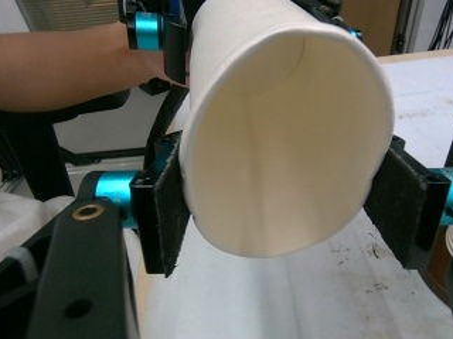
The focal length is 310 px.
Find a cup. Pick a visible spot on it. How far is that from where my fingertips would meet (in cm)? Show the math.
Where the fingertips would meet: pixel (276, 187), depth: about 11.2 cm
Cup: pixel (285, 141), depth: about 14.8 cm
Forward = object depth - fingertip depth = 14.8 - 11.2 = 3.6 cm
Right of the fingertips: about 0.7 cm
Down from the fingertips: about -2.0 cm
Total distance = sqrt(forward^2 + right^2 + down^2) = sqrt(3.6^2 + 0.7^2 + (-2.0)^2) = 4.2 cm
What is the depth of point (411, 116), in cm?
39.5
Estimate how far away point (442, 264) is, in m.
0.207
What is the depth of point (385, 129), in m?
0.092
